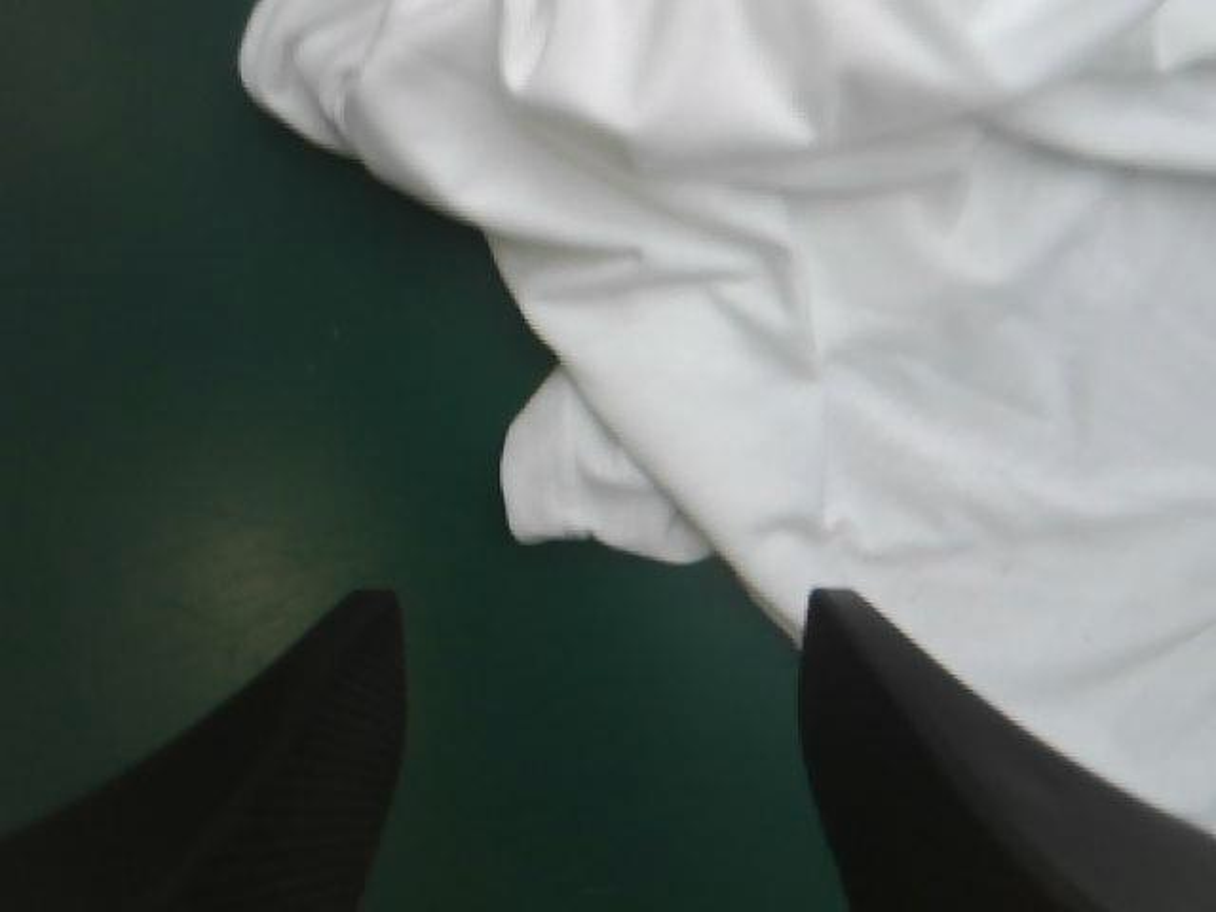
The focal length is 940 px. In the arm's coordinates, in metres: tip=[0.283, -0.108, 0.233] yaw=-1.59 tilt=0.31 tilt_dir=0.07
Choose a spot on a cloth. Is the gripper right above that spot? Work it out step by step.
Cloth: at (859, 265)
Where the gripper would land: (620, 488)
Offset right in the picture: about 0.072 m
Offset up in the picture: about 0.063 m
Picture right, in the arm's axes = (cos(yaw), sin(yaw)) = (cos(-1.59), sin(-1.59)) = (-0.019, -1.000)
Picture up, in the arm's axes = (-sin(yaw), cos(yaw)) = (1.000, -0.019)
Move = offset right * picture right + offset up * picture up = 0.072 * (-0.019, -1.000) + 0.063 * (1.000, -0.019) = (0.062, -0.073) m
Goal = tip + move = (0.283, -0.108) + (0.062, -0.073) = (0.345, -0.181) m
Distance to move = sqrt(0.062^2 + (-0.073)^2) = 0.096 m
Lined up (within 0.02 m)? 0.096 >= 0.02, so no
